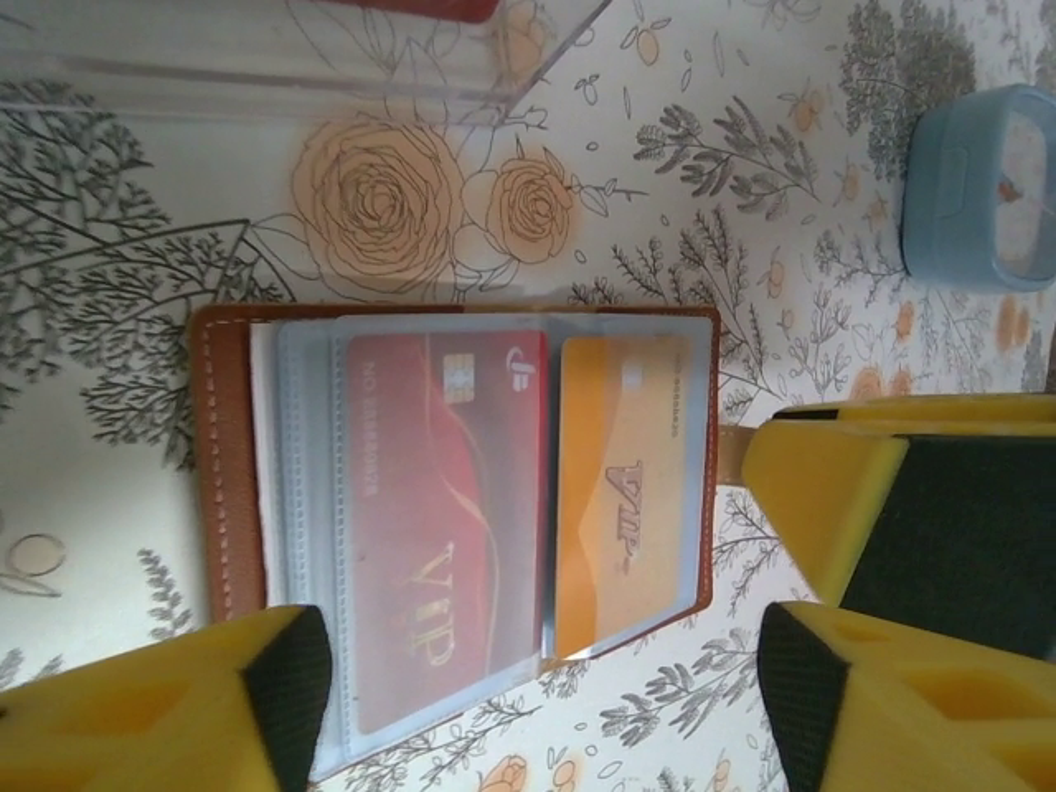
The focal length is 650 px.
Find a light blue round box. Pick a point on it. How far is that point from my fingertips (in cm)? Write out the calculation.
Where the fingertips would meet: pixel (546, 632), depth ≈ 9.4 cm
Light blue round box: pixel (982, 182), depth ≈ 27.6 cm
Ahead = object depth - fingertip depth = 27.6 - 9.4 = 18.2 cm
Right of the fingertips ≈ 19.3 cm
Down from the fingertips ≈ -12.8 cm
Total distance = √(ahead² + right² + down²) = √(18.2² + 19.3² + (-12.8)²) = 29.5 cm
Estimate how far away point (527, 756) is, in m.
0.188
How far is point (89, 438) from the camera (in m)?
0.109
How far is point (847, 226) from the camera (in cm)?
27.4
